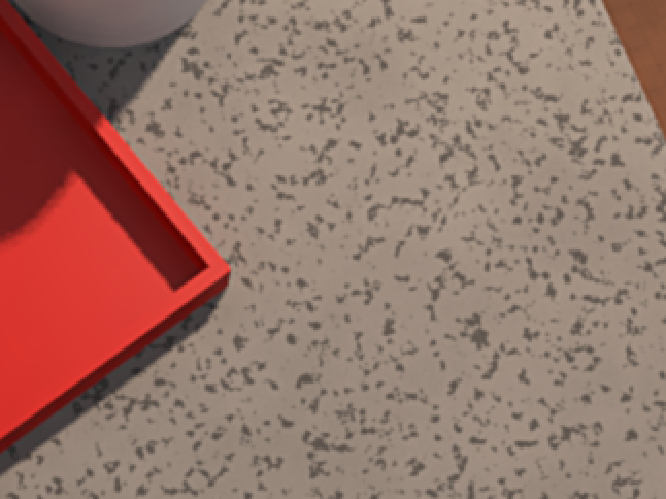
The camera depth at point (13, 380) is 56.2 centimetres.
Point (139, 281) has a depth from the camera of 57.8 centimetres.
Point (56, 176) appears at a camera distance of 58.7 centimetres.
From the viewpoint of this photo, point (479, 60) is 62.4 centimetres away.
